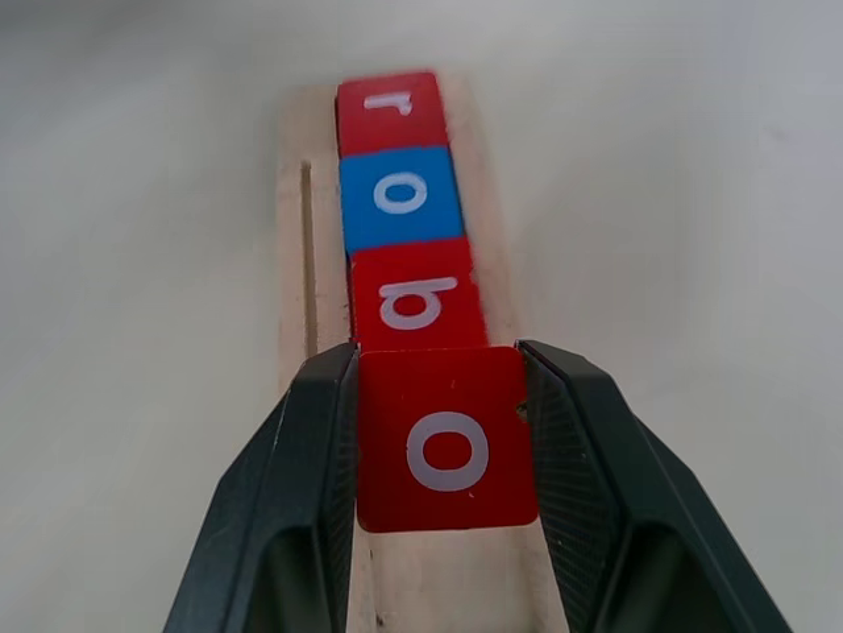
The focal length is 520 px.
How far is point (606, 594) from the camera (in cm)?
6.3
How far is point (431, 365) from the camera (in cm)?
9.4
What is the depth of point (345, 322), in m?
0.141
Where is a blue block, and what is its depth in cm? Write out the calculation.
Location: (399, 191)
Opposite edges: (343, 206), (456, 188)
Apparent size = sqrt((456 - 343)**2 + (206 - 188)**2) = 114 px
Actual size ~ 3.3 cm
Distance = focal length * actual size / apparent size = 520 * 3.3 / 114 = 15.1 cm
